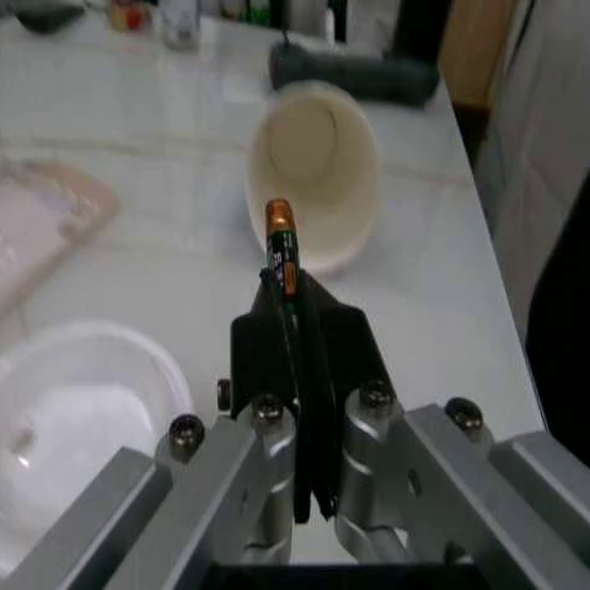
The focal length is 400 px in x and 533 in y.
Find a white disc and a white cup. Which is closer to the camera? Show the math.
White disc: at (66, 430), depth ≈ 19.6 cm
White cup: at (310, 172), depth ≈ 27.5 cm
Compare the depths: 19.6 < 27.5
Closer: white disc
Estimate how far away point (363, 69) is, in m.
0.51
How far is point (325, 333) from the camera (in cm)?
11.0
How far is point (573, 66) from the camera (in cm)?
129.0
